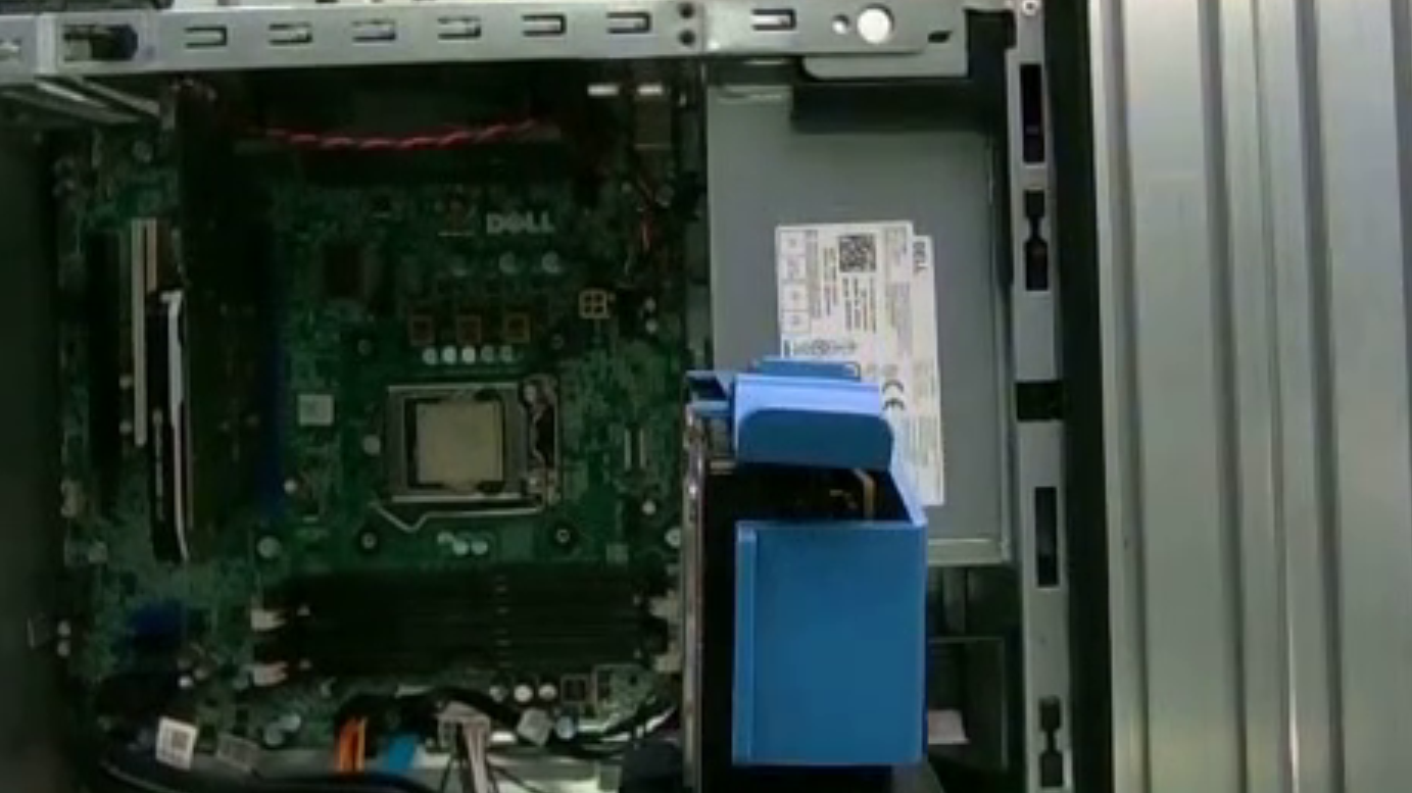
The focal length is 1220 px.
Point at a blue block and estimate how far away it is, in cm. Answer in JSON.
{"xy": [825, 589], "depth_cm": 12.5}
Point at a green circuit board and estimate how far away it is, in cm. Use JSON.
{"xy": [372, 387], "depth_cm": 46.5}
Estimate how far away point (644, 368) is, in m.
0.468
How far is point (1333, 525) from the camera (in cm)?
48.8
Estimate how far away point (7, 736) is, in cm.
42.6
